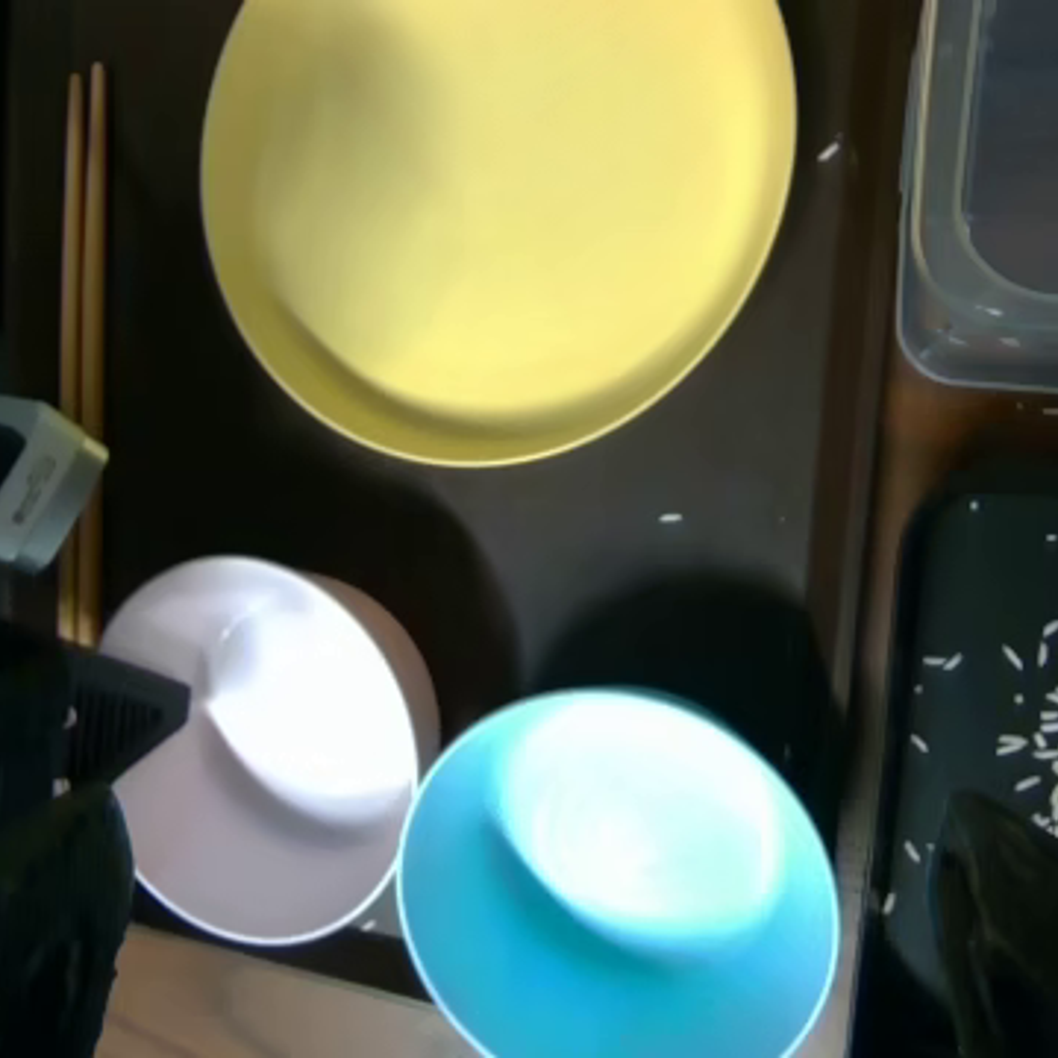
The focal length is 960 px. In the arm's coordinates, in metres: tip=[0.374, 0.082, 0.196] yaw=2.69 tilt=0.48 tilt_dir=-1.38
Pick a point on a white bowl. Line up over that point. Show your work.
White bowl: at (268, 797)
Spot straight below the gripper: (719, 610)
Offset right in the image ≈ -0.155 m
Offset up in the image ≈ -0.075 m
Image right, in the arm's axes = (cos(yaw), sin(yaw)) = (cos(2.69), sin(2.69)) = (-0.900, 0.436)
Image up, in the arm's axes = (-sin(yaw), cos(yaw)) = (-0.436, -0.900)
Move = offset right · image right + offset up · image up = -0.155 · (-0.900, 0.436) + (-0.075) · (-0.436, -0.900) = (0.172, 0.000) m
Target = tip + move = (0.374, 0.082) + (0.172, 0.000) = (0.546, 0.082) m
Distance to move = √(0.172² + 0.000²) = 0.172 m
Lined up before the move (within 0.02 m)? 0.172 ≥ 0.02, so no
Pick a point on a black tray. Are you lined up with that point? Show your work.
Black tray: at (991, 577)
Spot straight below the gripper: (719, 610)
Offset right in the image ≈ 0.074 m
Offset up in the image ≈ 0.012 m
Image right, in the arm's axes = (cos(yaw), sin(yaw)) = (cos(2.69), sin(2.69)) = (-0.900, 0.436)
Image up, in the arm's axes = (-sin(yaw), cos(yaw)) = (-0.436, -0.900)
Move = offset right · image right + offset up · image up = 0.074 · (-0.900, 0.436) + 0.012 · (-0.436, -0.900) = (-0.072, 0.021) m
Target = tip + move = (0.374, 0.082) + (-0.072, 0.021) = (0.302, 0.103) m
Distance to move = √((-0.072)² + 0.021²) = 0.075 m
Lined up (within 0.02 m)? 0.075 ≥ 0.02, so no
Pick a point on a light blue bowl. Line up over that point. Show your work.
Light blue bowl: at (542, 985)
Spot straight below the gripper: (719, 610)
Offset right in the image ≈ -0.047 m
Offset up in the image ≈ -0.114 m
Image right, in the arm's axes = (cos(yaw), sin(yaw)) = (cos(2.69), sin(2.69)) = (-0.900, 0.436)
Image up, in the arm's axes = (-sin(yaw), cos(yaw)) = (-0.436, -0.900)
Move = offset right · image right + offset up · image up = -0.047 · (-0.900, 0.436) + (-0.114) · (-0.436, -0.900) = (0.092, 0.082) m
Target = tip + move = (0.374, 0.082) + (0.092, 0.082) = (0.466, 0.164) m
Distance to move = √(0.092² + 0.082²) = 0.123 m
Lined up before the move (within 0.02 m)? 0.123 ≥ 0.02, so no
